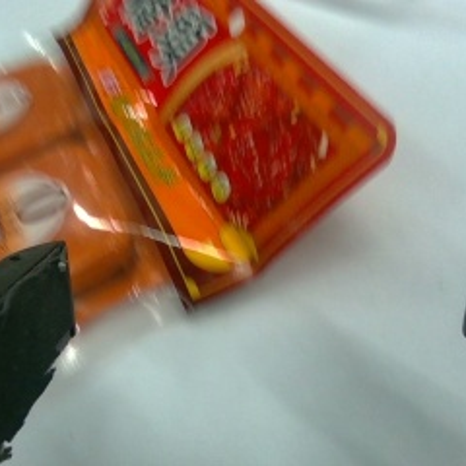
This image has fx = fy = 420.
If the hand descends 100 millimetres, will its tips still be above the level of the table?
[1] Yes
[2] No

[2] No

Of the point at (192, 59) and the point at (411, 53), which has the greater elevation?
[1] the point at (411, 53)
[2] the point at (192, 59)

[2] the point at (192, 59)

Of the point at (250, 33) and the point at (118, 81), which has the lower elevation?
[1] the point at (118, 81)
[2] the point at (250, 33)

[1] the point at (118, 81)

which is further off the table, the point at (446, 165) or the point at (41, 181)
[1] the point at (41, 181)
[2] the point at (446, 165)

[1] the point at (41, 181)

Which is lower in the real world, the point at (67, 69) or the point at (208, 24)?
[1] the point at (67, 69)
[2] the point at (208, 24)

[1] the point at (67, 69)

